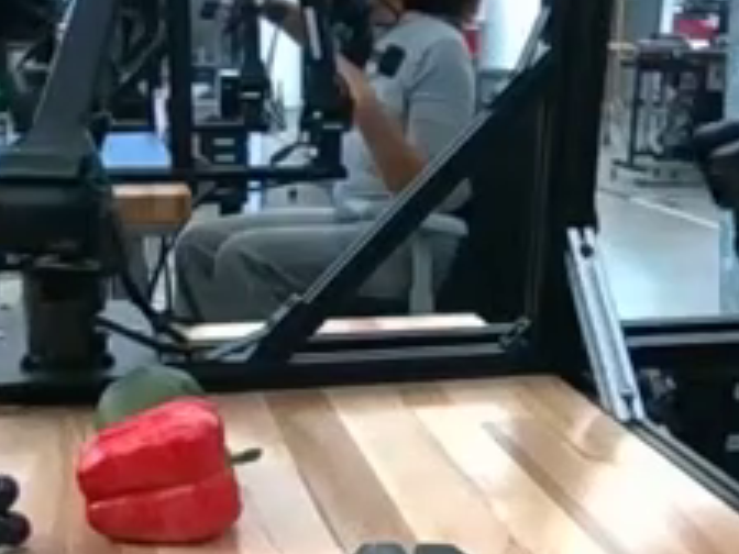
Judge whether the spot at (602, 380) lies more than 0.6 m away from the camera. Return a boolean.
true
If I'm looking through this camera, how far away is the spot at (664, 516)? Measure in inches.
22.8 in
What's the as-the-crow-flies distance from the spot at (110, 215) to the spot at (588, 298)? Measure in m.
0.340 m
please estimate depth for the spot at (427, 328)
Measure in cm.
85.8 cm
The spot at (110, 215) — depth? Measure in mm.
723 mm
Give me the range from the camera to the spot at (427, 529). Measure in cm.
55.5 cm
